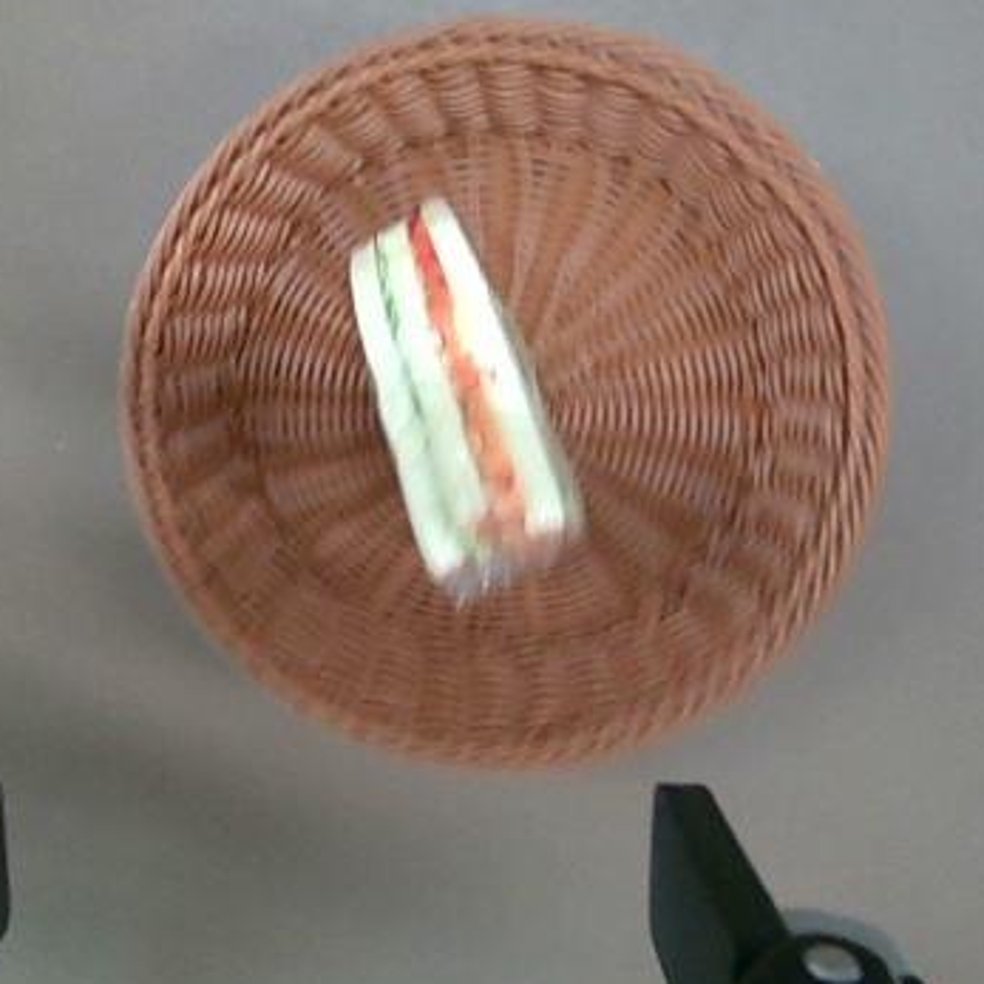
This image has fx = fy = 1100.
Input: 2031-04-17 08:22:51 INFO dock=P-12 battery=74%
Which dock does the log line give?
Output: The log line gives the dock as P-12.
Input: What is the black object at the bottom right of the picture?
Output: A gripper finger
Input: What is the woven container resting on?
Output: A plain grey surface
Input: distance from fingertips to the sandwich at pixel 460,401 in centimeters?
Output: 22.8 cm
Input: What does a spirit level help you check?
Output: Whether a surface is level or upright
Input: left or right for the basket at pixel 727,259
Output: right
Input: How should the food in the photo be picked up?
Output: Gently, without squashing it
